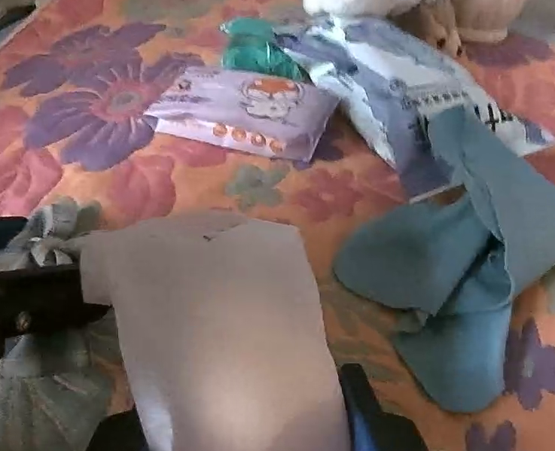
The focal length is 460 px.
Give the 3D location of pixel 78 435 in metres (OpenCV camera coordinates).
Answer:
(-0.058, 0.062, 0.118)

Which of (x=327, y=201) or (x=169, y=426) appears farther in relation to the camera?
(x=327, y=201)

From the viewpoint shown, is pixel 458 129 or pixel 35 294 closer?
pixel 35 294

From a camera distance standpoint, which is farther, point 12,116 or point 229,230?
point 12,116

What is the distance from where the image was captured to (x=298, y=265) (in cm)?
10.3

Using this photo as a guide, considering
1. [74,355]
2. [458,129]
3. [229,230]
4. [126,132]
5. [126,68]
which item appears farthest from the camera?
[126,68]

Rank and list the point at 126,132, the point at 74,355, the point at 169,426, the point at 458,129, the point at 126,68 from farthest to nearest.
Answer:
1. the point at 126,68
2. the point at 126,132
3. the point at 458,129
4. the point at 74,355
5. the point at 169,426

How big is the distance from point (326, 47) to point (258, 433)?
0.18m

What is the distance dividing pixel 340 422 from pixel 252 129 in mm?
132

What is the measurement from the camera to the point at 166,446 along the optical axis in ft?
0.27

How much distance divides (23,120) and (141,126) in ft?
0.26

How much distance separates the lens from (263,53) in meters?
0.23

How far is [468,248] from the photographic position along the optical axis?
0.450 ft

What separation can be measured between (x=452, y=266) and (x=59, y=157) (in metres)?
0.18

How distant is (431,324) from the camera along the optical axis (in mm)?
138

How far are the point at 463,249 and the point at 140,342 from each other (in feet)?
0.33

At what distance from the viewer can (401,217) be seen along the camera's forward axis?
6.02 inches

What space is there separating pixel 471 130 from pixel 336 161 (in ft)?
0.21

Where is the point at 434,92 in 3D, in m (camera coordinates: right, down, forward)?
(0.061, -0.053, 0.170)

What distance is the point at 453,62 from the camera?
7.67 inches

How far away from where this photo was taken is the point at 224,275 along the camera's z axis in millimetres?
99

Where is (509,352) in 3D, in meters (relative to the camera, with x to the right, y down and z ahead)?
(0.077, 0.040, 0.135)

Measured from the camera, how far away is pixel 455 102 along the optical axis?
0.17 metres
